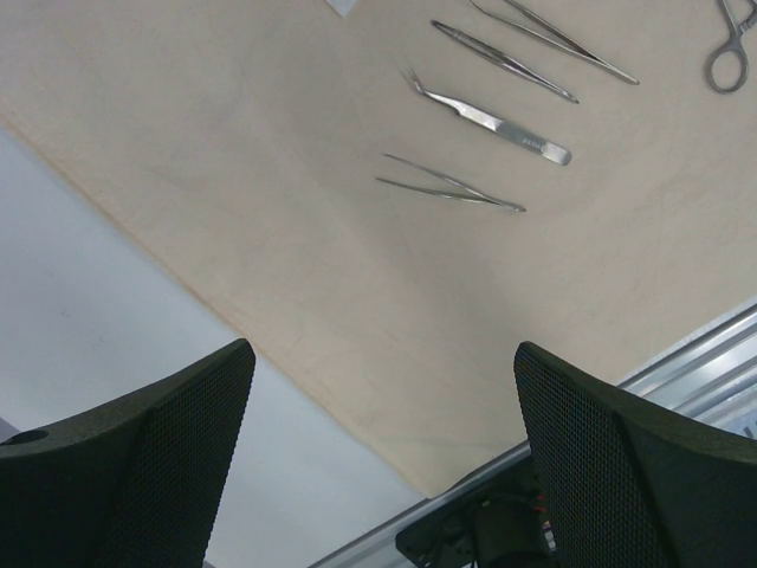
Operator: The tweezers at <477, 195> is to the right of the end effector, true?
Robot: yep
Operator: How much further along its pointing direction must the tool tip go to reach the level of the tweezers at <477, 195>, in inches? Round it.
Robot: 7 inches
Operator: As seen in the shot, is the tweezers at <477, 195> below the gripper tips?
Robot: nope
